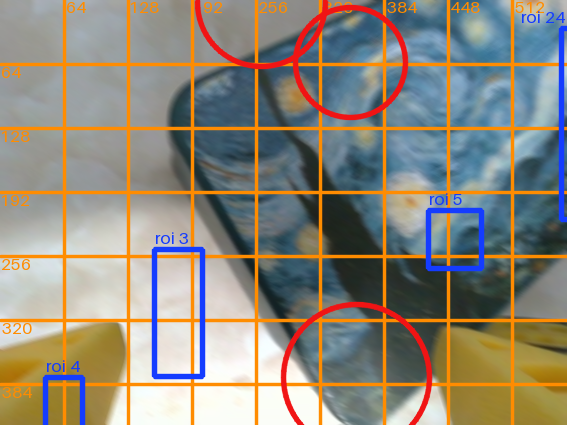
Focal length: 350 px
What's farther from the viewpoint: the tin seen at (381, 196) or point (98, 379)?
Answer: the tin seen at (381, 196)
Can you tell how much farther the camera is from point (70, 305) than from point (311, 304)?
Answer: 4.4 cm
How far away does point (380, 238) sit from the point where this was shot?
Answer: 12.1 cm
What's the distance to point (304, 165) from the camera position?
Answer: 11.2 cm
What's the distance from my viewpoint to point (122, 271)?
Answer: 16.3 cm
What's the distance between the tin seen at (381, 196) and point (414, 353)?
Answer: 5.8 cm
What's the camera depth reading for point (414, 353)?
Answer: 12.4 cm
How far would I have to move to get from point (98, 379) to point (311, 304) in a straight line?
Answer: 6.2 cm
